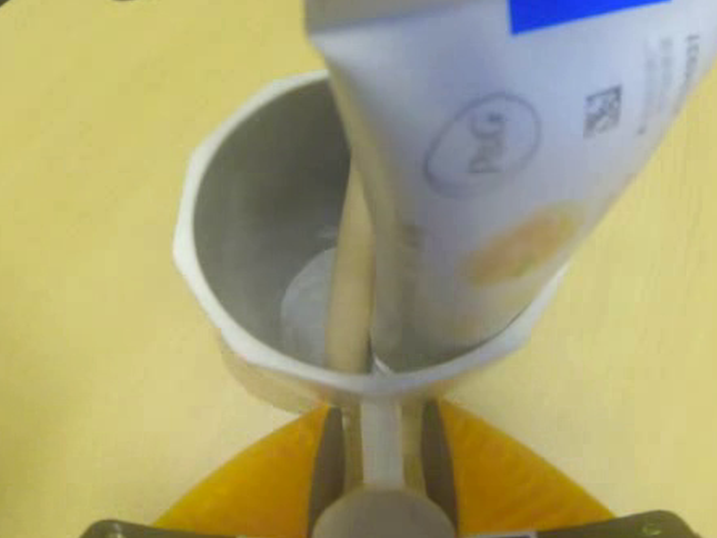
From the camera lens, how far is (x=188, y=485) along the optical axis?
9.78 inches

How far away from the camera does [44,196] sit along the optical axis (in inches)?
13.07

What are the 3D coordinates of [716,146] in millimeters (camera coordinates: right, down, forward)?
(273, -93, 317)

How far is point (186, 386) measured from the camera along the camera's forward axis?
272 millimetres

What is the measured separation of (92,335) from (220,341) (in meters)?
0.08

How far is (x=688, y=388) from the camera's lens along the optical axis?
0.25 m

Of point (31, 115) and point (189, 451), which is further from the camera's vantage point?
point (31, 115)

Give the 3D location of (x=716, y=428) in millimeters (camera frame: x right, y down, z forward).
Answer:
(201, 118, 237)

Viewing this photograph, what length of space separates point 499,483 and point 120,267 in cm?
27.7

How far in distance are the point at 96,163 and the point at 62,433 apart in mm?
217

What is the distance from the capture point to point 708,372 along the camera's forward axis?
9.95 inches

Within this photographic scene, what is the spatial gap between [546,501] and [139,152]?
350 millimetres

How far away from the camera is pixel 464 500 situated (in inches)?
3.72

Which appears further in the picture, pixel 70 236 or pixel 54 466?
pixel 70 236

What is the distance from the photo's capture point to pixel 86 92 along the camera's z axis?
1.231 ft

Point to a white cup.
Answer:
(247, 225)

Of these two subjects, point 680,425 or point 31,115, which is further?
point 31,115

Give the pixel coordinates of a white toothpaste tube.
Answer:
(520, 94)

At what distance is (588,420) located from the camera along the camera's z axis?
0.824ft
